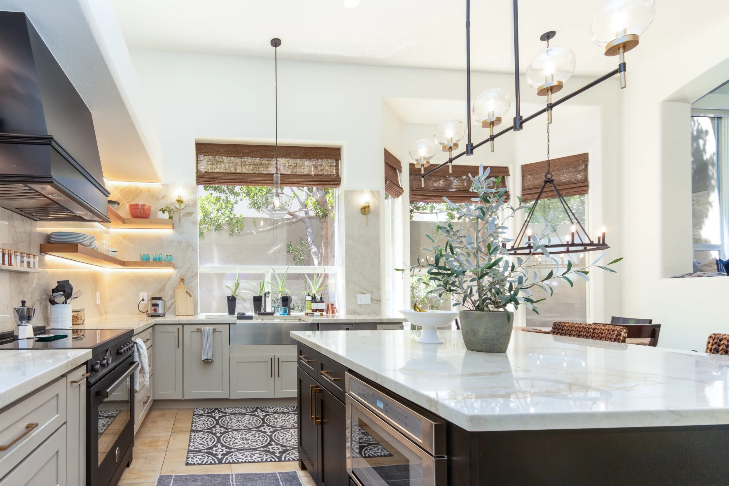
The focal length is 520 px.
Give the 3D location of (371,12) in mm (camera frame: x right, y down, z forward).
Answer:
(67, -2083, 4680)

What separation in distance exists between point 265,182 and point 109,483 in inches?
142

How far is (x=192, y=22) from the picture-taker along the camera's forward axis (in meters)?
4.85

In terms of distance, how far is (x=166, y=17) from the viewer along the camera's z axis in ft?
15.6

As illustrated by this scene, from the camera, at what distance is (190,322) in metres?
4.87

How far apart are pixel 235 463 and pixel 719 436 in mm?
2965

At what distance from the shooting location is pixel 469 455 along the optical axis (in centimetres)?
111

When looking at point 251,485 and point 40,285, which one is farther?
point 40,285

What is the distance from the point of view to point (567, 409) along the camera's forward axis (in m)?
1.07

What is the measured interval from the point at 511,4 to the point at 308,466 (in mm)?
4026

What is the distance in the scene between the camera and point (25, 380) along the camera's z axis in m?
1.62

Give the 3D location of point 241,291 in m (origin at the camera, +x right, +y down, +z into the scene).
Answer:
(-1.38, 0.54, 5.81)

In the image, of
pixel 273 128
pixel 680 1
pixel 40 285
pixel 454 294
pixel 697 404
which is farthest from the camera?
pixel 273 128

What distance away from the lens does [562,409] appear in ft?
3.52

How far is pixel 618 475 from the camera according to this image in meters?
1.13

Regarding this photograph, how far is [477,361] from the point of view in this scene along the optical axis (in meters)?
1.77

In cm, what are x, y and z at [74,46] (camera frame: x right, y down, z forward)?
(-144, -98, 258)

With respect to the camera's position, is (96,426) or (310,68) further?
(310,68)

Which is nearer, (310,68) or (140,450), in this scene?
(140,450)

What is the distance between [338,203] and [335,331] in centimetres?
294

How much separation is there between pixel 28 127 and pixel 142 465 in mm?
2238

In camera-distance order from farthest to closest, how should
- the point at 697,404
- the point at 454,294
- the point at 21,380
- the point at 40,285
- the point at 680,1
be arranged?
the point at 680,1 > the point at 40,285 > the point at 454,294 > the point at 21,380 > the point at 697,404

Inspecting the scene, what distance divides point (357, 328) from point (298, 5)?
2957 mm
